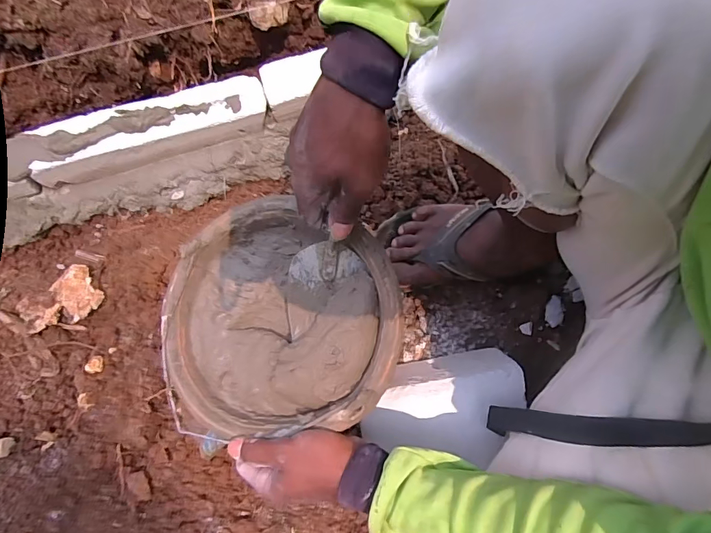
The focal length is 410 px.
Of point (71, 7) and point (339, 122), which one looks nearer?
point (339, 122)

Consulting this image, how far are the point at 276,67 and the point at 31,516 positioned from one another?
0.756 metres

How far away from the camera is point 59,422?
1.901 ft

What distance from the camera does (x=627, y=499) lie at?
301 mm

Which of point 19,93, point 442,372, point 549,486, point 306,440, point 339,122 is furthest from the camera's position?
point 19,93

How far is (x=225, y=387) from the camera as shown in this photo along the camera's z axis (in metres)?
0.441

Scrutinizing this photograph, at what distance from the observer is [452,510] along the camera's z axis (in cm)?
32.2

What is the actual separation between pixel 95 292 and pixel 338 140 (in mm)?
496

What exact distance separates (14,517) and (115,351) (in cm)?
26.1

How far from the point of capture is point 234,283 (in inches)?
18.48

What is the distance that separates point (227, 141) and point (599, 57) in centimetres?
66.0

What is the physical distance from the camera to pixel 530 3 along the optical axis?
0.508 ft

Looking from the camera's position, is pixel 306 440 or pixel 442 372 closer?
pixel 306 440

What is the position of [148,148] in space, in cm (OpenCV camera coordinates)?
(-34.4, -19.6, 67.5)

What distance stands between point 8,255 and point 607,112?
0.904 meters

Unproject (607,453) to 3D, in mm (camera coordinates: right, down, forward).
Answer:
(208, 154, 336)

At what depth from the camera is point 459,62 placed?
0.187 metres

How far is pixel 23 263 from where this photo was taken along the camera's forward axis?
716 millimetres

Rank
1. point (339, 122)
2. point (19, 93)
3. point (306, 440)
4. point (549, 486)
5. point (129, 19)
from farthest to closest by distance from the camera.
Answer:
point (19, 93) → point (129, 19) → point (306, 440) → point (549, 486) → point (339, 122)

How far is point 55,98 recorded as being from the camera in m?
0.670

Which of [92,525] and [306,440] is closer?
[306,440]

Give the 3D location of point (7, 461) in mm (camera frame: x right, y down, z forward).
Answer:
(-489, 274, 572)

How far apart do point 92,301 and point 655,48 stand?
2.204 feet
